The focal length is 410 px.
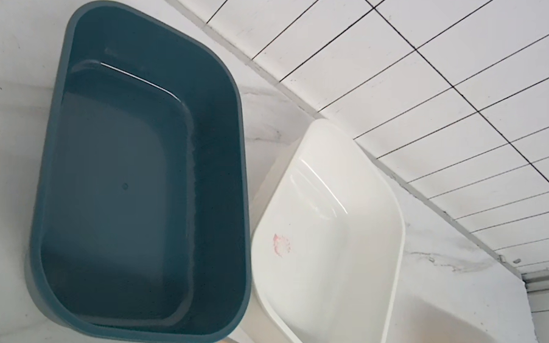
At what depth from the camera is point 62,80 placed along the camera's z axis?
253mm

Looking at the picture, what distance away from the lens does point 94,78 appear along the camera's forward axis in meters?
0.344

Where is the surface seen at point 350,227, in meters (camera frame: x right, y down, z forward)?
(0.085, 0.063, 0.537)

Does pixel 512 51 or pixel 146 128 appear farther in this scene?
pixel 512 51

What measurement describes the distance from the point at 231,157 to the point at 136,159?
3.34 inches

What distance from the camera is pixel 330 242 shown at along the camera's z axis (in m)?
0.515

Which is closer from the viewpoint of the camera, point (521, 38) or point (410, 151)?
point (521, 38)

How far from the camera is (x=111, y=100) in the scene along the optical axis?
35.0 cm

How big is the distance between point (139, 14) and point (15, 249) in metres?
0.200

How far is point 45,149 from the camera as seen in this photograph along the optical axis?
22.9 cm

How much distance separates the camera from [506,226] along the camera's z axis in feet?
2.704

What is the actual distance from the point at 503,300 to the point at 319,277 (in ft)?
1.512

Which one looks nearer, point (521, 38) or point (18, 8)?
point (18, 8)

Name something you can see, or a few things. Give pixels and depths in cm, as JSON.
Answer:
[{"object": "blue box", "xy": [142, 185], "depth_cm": 34.5}]

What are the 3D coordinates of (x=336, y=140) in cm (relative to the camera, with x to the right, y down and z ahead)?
(6.4, -3.2, 49.1)

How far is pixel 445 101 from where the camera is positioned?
0.611 meters

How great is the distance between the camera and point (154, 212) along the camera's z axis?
1.130ft

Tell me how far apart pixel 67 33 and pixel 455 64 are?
0.465 metres
